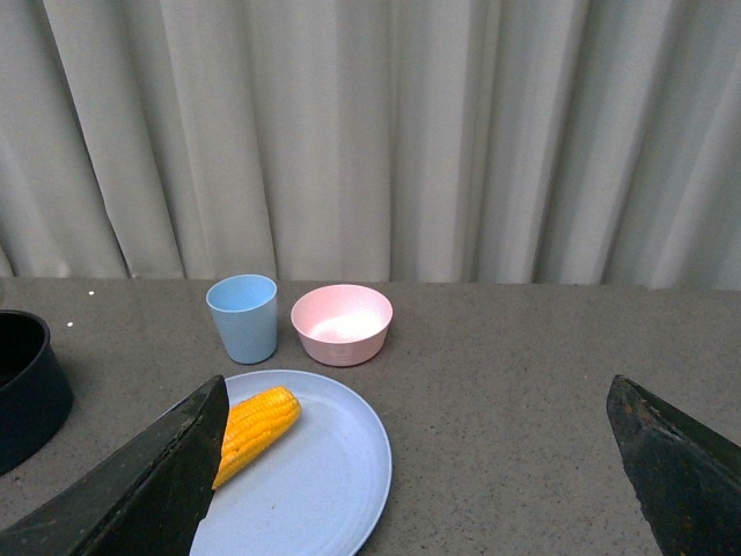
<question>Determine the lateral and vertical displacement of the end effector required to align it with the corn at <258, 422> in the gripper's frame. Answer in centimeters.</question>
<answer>11 cm left / 24 cm down.</answer>
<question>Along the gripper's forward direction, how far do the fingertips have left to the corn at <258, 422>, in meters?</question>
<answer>0.21 m.</answer>
